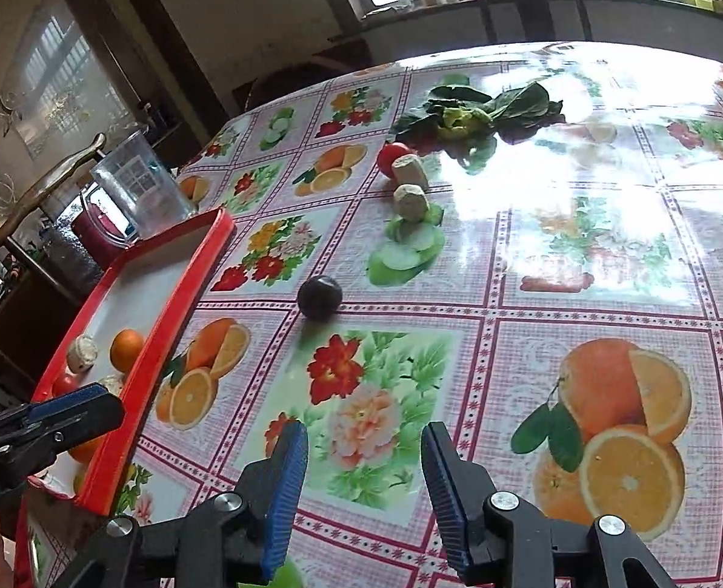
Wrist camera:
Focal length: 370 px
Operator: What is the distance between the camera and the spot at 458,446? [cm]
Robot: 14.2cm.
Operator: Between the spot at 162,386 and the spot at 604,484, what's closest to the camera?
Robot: The spot at 604,484.
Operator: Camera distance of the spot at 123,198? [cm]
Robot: 38.5cm.
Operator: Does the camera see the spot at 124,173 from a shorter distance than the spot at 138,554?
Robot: No.
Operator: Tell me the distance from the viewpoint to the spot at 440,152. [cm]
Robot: 32.1cm.
